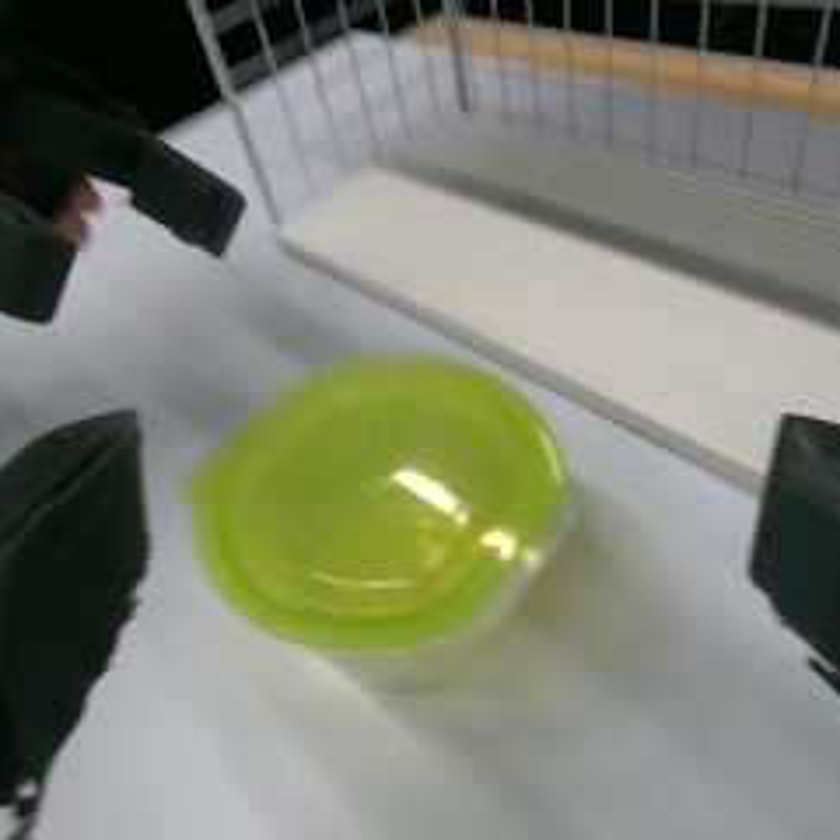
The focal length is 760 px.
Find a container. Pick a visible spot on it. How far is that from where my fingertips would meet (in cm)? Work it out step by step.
Where the fingertips would meet: at (433, 463), depth: about 11.2 cm
Container: at (386, 502), depth: about 23.4 cm
Ahead = object depth - fingertip depth = 23.4 - 11.2 = 12.2 cm
Right of the fingertips: about -0.5 cm
Down from the fingertips: about 1.9 cm
Distance = sqrt(ahead^2 + right^2 + down^2) = sqrt(12.2^2 + (-0.5)^2 + 1.9^2) = 12.4 cm
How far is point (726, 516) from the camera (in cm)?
25.4
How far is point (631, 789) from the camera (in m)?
0.203
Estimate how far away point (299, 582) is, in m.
0.209
